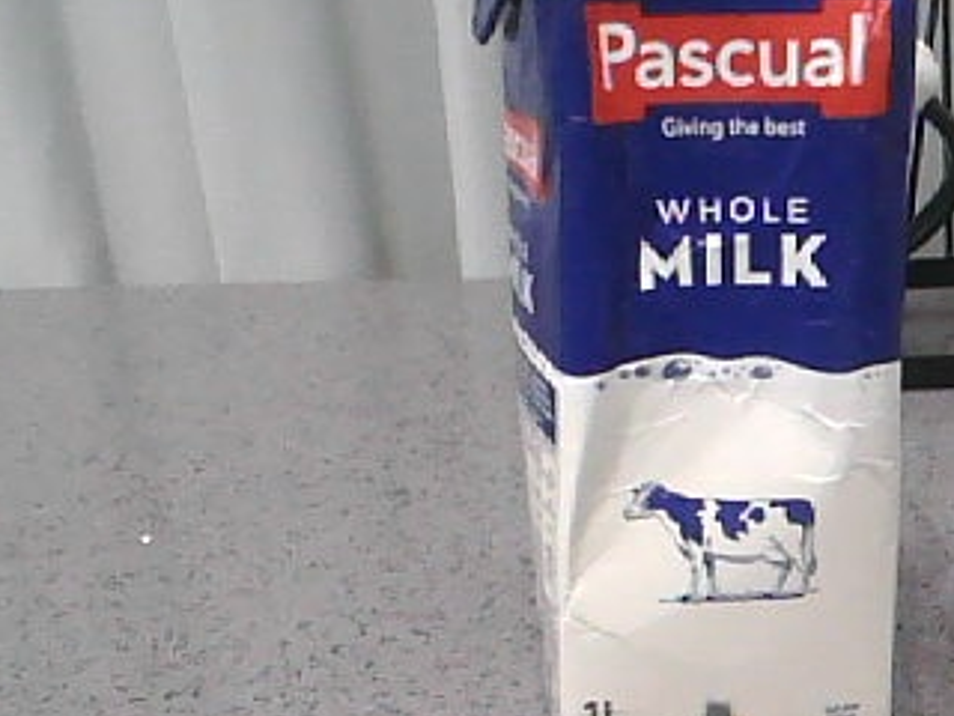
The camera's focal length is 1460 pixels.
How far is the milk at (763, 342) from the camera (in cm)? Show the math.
Actual size ≈ 7.7 cm
Endpoints: (518, 352), (900, 337)
Size in pixels = √((900 - 518)² + (352 - 337)²) = 382 px
Depth = focal length × actual size / size in pixels = 1460 × 7.7 / 382 = 29.4 cm
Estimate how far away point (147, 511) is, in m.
0.494
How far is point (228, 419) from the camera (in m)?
0.565
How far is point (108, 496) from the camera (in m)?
0.507
